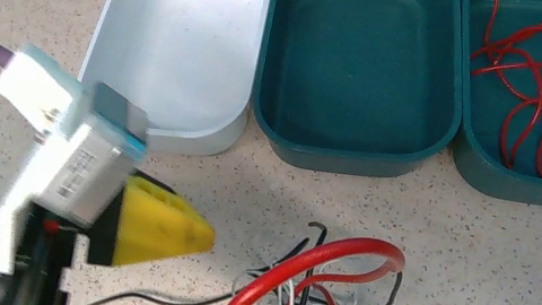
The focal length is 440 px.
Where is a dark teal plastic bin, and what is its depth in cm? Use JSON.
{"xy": [359, 71], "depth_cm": 44.0}
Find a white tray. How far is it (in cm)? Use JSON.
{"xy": [176, 38], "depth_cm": 49.1}
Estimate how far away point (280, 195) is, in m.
0.403
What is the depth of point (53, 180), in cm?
15.4
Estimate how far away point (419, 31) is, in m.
0.447
